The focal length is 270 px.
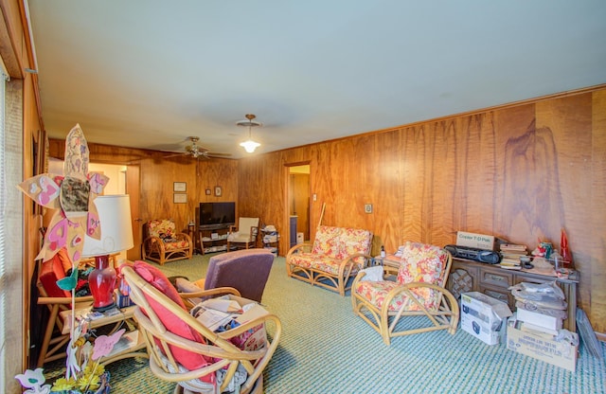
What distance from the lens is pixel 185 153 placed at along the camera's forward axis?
620 centimetres

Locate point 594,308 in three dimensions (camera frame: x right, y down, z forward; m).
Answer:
(3.03, 1.16, 2.79)

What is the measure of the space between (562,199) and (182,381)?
3.99 metres

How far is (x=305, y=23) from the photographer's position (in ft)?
5.74

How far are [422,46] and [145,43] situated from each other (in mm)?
2062

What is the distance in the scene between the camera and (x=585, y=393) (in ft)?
6.58

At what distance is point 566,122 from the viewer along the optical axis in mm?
2941

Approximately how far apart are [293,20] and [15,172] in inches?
71.8

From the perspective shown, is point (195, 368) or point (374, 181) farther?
point (374, 181)

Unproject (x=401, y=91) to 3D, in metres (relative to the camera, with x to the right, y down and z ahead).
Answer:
(1.06, -1.14, 2.89)

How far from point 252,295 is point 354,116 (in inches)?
107

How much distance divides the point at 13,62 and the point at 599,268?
16.3ft

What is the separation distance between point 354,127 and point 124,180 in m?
6.29

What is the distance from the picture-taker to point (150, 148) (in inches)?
242

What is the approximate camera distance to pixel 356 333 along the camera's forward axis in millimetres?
2883

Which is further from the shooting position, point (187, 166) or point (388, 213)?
point (187, 166)

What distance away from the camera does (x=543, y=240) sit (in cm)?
306

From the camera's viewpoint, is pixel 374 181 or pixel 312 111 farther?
pixel 374 181

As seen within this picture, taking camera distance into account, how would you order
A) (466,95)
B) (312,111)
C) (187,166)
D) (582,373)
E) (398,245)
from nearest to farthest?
1. (582,373)
2. (466,95)
3. (312,111)
4. (398,245)
5. (187,166)

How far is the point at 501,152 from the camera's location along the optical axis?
338 cm

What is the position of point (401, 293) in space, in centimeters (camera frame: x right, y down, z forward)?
(105, 102, 285)

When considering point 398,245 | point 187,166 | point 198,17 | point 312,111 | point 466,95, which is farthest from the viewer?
point 187,166

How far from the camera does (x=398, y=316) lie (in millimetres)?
2688
